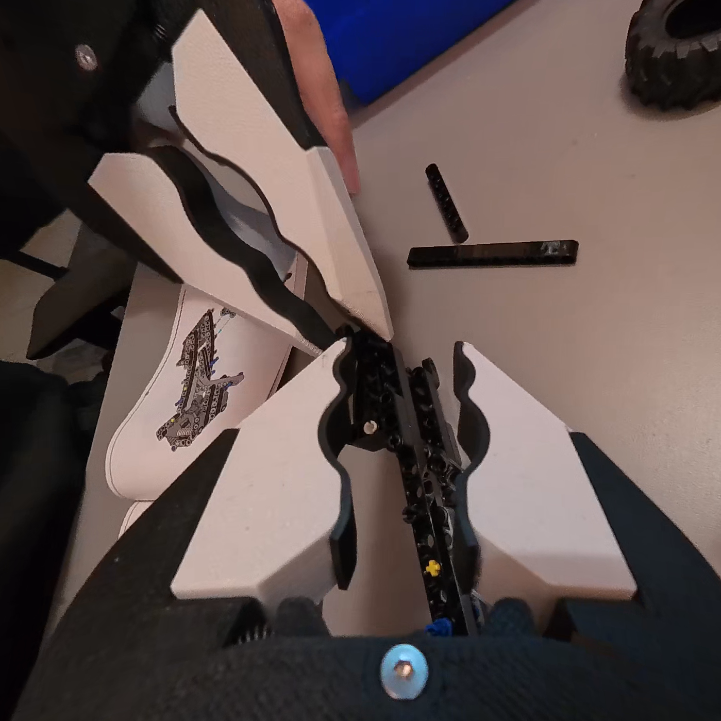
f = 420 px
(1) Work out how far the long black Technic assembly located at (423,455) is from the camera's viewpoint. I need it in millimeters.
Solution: 146 millimeters
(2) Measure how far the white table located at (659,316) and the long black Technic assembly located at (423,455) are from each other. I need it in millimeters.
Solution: 109 millimeters
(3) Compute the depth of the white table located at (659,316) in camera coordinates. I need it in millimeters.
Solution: 153 millimeters
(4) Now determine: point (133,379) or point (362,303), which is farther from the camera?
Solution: point (133,379)
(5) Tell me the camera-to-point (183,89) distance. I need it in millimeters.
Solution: 126 millimeters
